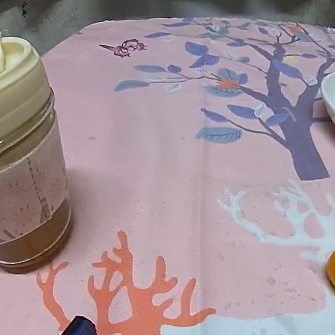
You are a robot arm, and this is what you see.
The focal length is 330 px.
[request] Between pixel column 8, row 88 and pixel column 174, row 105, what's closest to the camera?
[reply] pixel column 8, row 88
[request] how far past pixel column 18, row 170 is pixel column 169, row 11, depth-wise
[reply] 88.7 centimetres
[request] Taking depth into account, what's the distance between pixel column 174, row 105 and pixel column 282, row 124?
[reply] 10.5 centimetres
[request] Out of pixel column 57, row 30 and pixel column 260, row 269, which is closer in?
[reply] pixel column 260, row 269
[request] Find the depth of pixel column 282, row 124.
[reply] 29.0 centimetres
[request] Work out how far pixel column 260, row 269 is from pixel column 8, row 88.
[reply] 15.6 centimetres
